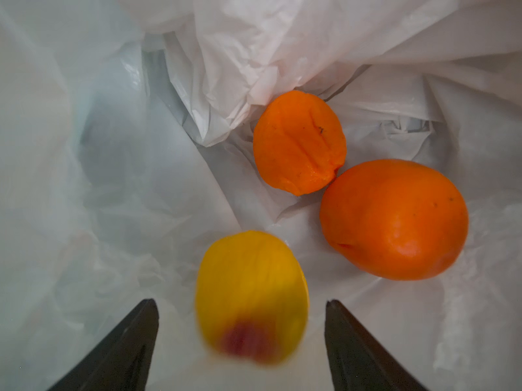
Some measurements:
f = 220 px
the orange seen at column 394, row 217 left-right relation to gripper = right
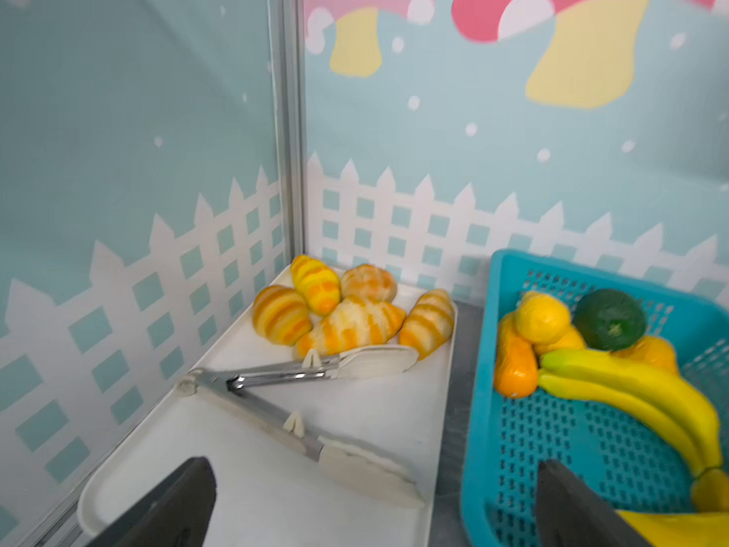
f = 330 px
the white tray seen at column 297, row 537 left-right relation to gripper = left
